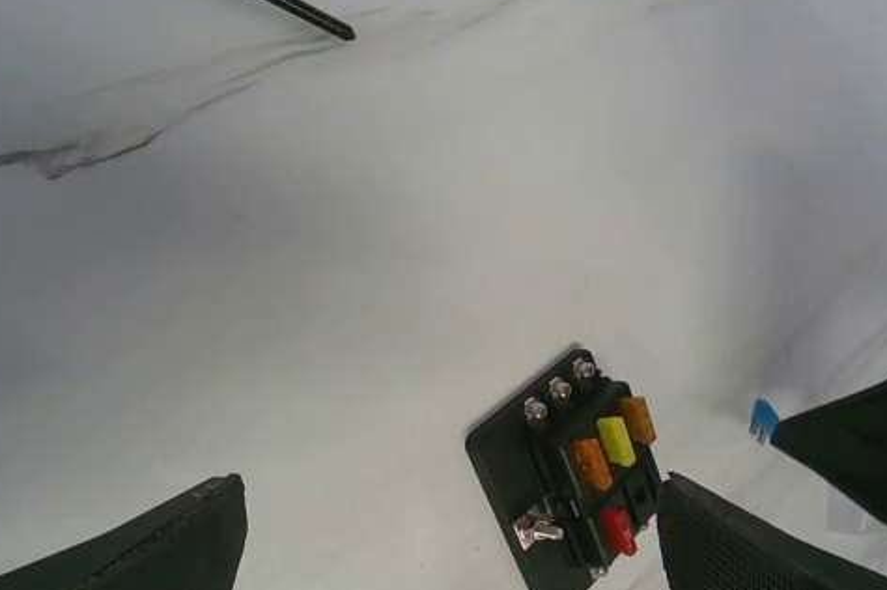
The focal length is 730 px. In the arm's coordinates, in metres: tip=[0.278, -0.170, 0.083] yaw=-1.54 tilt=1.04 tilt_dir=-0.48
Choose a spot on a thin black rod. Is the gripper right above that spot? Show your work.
Thin black rod: pixel (348, 30)
Going straight down, the gripper lands at: (257, 455)
Gap right in the image: about 0.028 m
Gap up in the image: about 0.127 m
Image right, in the arm's axes = (cos(yaw), sin(yaw)) = (cos(-1.54), sin(-1.54)) = (0.031, -1.000)
Image up, in the arm's axes = (-sin(yaw), cos(yaw)) = (1.000, 0.031)
Move = gap right * image right + gap up * image up = 0.028 * (0.031, -1.000) + 0.127 * (1.000, 0.031) = (0.128, -0.024) m
Goal = tip + move = (0.278, -0.170) + (0.128, -0.024) = (0.406, -0.194) m
Distance to move = sqrt(0.128^2 + (-0.024)^2) = 0.130 m
Lined up (within 0.02 m)? 0.130 >= 0.02, so no
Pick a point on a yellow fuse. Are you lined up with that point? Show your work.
Yellow fuse: pixel (613, 432)
Going straight down, the gripper lands at: (257, 455)
Gap right in the image: about 0.124 m
Gap up in the image: about 0.002 m
Image right, in the arm's axes = (cos(yaw), sin(yaw)) = (cos(-1.54), sin(-1.54)) = (0.031, -1.000)
Image up, in the arm's axes = (-sin(yaw), cos(yaw)) = (1.000, 0.031)
Move = gap right * image right + gap up * image up = 0.124 * (0.031, -1.000) + 0.002 * (1.000, 0.031) = (0.006, -0.124) m
Goal = tip + move = (0.278, -0.170) + (0.006, -0.124) = (0.284, -0.294) m
Distance to move = sqrt(0.006^2 + (-0.124)^2) = 0.124 m
Lined up (within 0.02 m)? 0.124 >= 0.02, so no
